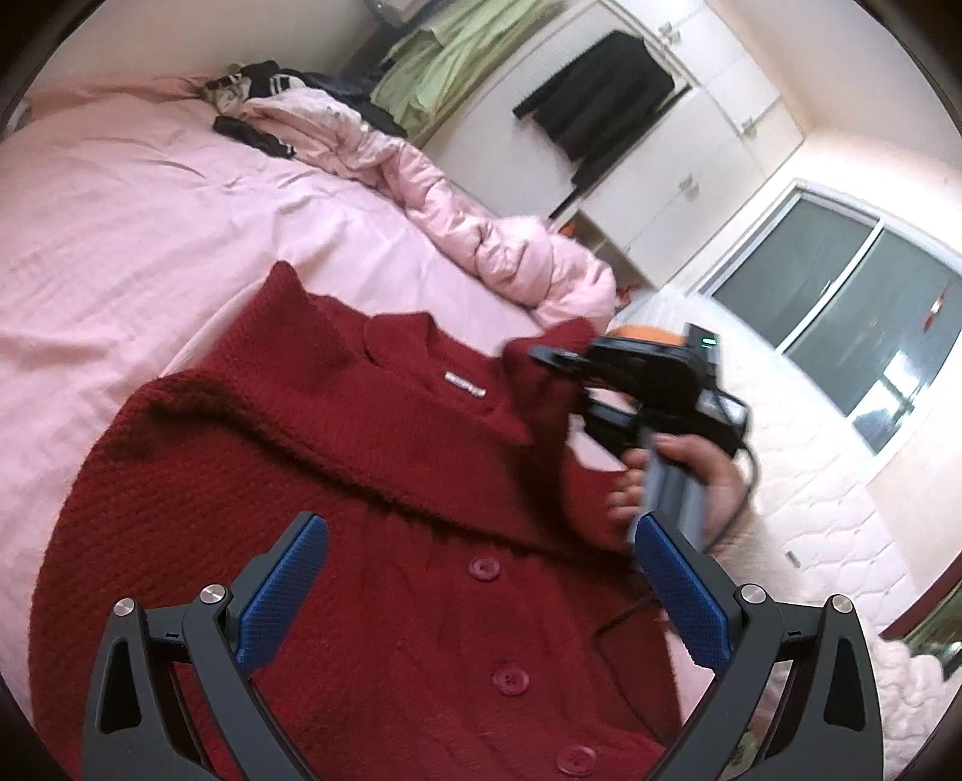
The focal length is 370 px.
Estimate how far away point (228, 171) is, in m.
0.396
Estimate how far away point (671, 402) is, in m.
0.216
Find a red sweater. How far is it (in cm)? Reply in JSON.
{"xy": [439, 652], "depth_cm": 17.7}
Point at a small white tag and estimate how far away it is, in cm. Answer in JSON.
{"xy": [452, 378], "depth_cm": 44.7}
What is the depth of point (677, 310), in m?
1.595
